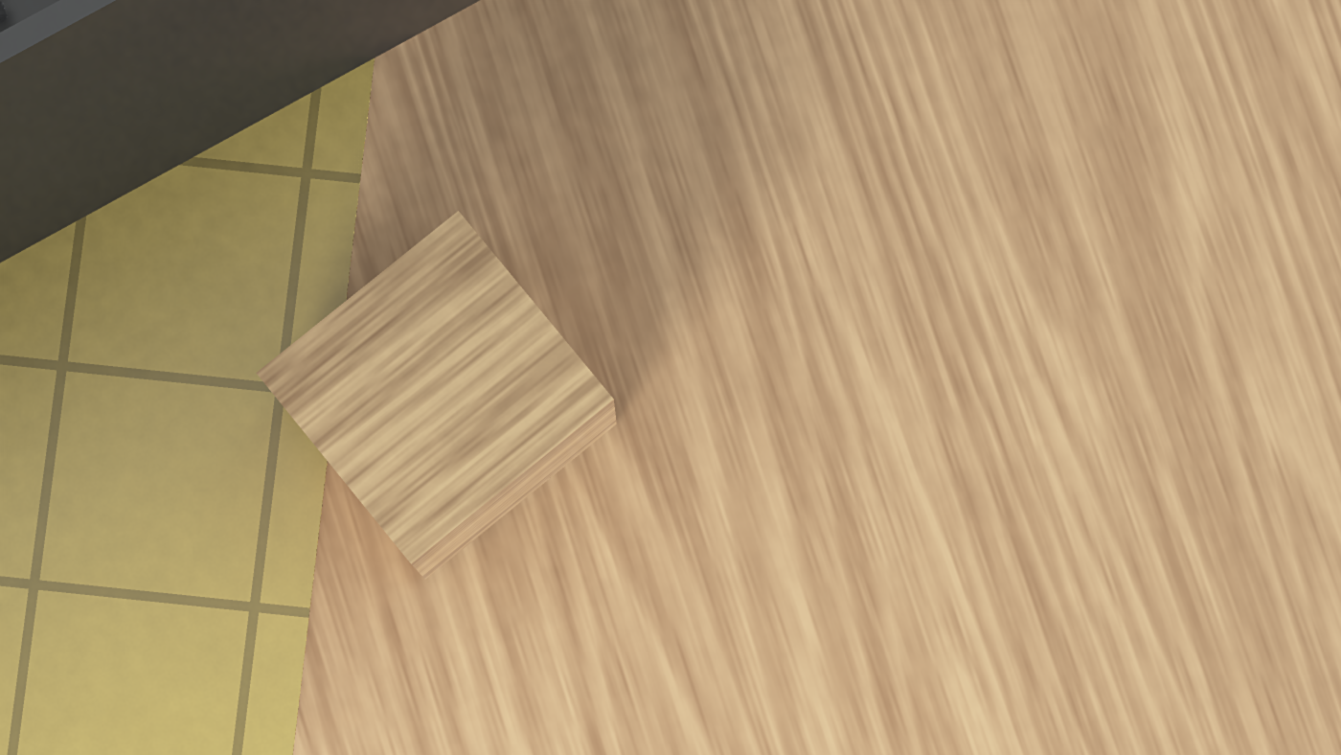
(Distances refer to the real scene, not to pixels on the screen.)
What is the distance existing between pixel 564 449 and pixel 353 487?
0.043m

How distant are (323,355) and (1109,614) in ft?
0.542

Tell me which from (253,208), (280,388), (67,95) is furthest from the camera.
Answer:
(253,208)

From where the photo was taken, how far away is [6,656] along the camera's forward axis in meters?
0.664

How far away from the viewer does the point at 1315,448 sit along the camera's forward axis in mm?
670

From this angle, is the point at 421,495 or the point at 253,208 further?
the point at 253,208

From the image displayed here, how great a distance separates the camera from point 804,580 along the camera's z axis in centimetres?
66.6

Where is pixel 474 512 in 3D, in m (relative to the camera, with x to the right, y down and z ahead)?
(-0.037, 0.025, 0.629)

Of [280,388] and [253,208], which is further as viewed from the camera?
[253,208]

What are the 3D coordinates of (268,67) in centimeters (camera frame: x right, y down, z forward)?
(-7.8, -6.0, 64.5)

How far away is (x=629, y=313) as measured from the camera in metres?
0.674

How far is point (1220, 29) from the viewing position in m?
0.682

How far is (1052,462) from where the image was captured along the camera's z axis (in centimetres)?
67.0

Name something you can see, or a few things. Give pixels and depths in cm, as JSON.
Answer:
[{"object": "block", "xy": [441, 395], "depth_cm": 63.2}]

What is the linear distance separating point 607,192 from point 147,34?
0.404 ft

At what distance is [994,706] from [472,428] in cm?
12.0

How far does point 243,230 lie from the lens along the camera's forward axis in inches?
26.59

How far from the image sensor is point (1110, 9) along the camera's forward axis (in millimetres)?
682
